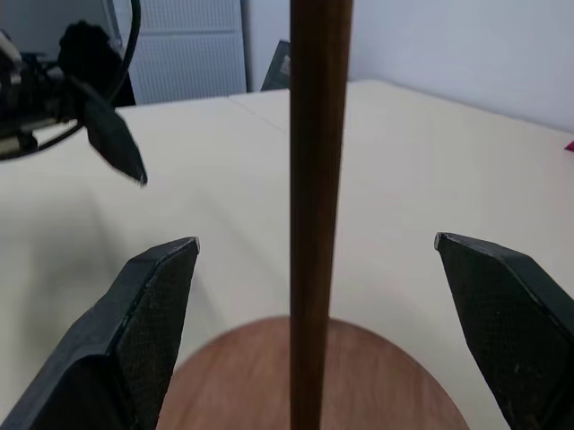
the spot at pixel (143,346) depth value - 6.6cm
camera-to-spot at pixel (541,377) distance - 6.3cm
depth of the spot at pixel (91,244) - 27.9cm
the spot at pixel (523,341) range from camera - 6.7cm
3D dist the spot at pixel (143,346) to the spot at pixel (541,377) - 7.3cm
